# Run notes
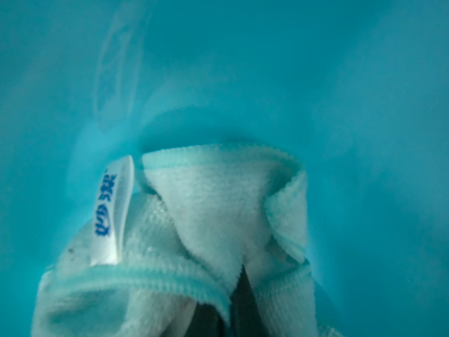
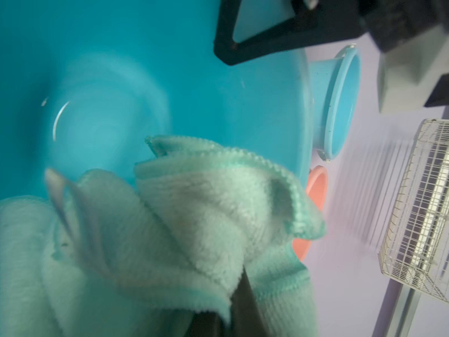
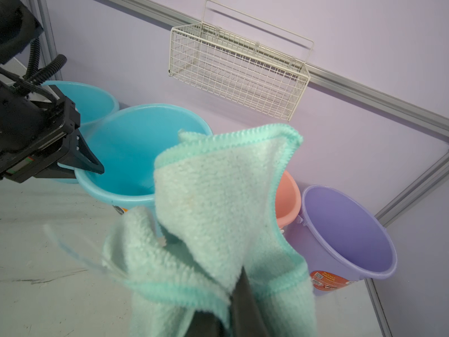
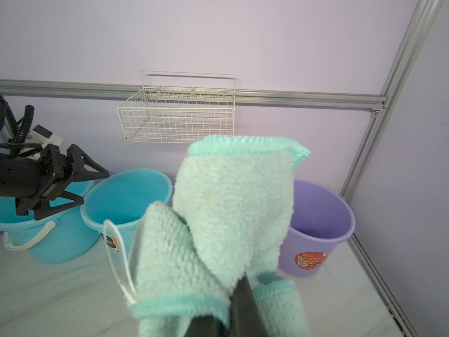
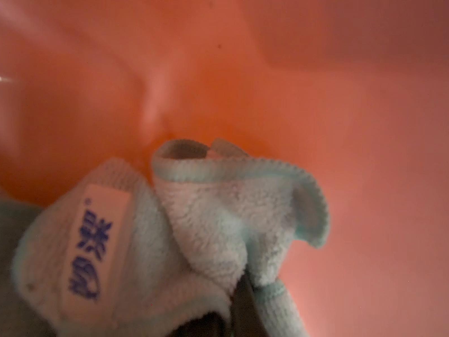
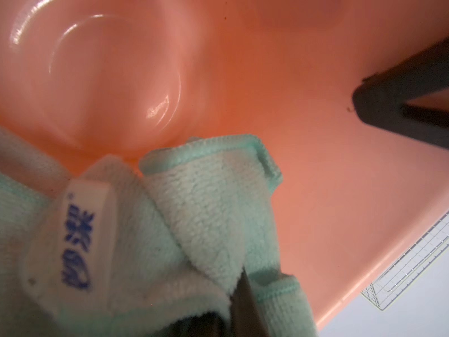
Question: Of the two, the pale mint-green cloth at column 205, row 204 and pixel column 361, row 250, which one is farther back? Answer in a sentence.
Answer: Between the pale mint-green cloth at column 205, row 204 and pixel column 361, row 250, the one lying at greater depth is pixel column 361, row 250.

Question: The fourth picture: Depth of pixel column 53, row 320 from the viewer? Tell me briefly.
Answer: Measured from the camera, pixel column 53, row 320 is 428mm away.

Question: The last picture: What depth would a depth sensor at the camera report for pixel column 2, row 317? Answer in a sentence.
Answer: Along the camera's viewing axis, pixel column 2, row 317 is 66mm out.

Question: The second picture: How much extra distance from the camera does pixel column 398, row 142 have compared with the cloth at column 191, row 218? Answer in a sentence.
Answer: The extra depth of pixel column 398, row 142 over the cloth at column 191, row 218 is 395mm.

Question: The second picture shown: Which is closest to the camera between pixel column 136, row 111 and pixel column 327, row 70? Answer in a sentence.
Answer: From the camera's viewpoint, the closer of pixel column 136, row 111 and pixel column 327, row 70 is pixel column 136, row 111.

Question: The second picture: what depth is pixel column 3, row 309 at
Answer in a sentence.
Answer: Pixel column 3, row 309 has a depth from the camera of 81mm.

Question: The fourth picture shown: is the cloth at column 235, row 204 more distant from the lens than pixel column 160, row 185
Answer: no

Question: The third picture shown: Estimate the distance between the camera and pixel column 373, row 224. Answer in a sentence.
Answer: Pixel column 373, row 224 has a depth from the camera of 455mm.

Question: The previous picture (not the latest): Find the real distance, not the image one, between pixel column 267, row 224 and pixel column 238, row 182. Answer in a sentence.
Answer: The 3D distance between pixel column 267, row 224 and pixel column 238, row 182 comes to 20mm.

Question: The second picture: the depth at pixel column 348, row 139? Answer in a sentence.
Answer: The distance from the camera to pixel column 348, row 139 is 527mm.

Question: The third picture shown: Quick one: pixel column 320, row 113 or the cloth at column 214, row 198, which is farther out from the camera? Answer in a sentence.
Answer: For the cloth at column 214, row 198 versus pixel column 320, row 113, the deeper object is pixel column 320, row 113.

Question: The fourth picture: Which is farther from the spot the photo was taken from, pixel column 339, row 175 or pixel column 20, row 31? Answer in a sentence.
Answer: Of pixel column 339, row 175 and pixel column 20, row 31, the camera is farther from pixel column 339, row 175.

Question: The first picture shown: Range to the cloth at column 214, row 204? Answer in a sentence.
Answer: The z-distance from the camera to the cloth at column 214, row 204 is 76mm.

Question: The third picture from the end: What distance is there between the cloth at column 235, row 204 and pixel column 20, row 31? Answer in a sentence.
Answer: The distance of the cloth at column 235, row 204 from pixel column 20, row 31 is about 757mm.

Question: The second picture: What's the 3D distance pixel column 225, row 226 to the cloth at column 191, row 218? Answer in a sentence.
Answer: The cloth at column 191, row 218 lies at a distance from pixel column 225, row 226 of about 13mm.

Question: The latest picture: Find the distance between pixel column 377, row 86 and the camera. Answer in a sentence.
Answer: The distance from the camera to pixel column 377, row 86 is 71mm.

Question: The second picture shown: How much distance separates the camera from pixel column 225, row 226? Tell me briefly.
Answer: Pixel column 225, row 226 sits 71mm from the camera.

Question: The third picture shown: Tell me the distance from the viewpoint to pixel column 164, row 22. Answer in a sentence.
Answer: The distance from the camera to pixel column 164, row 22 is 487mm.

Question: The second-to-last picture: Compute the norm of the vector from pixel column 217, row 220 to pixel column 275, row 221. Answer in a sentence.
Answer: Between pixel column 217, row 220 and pixel column 275, row 221, the distance is 24mm.

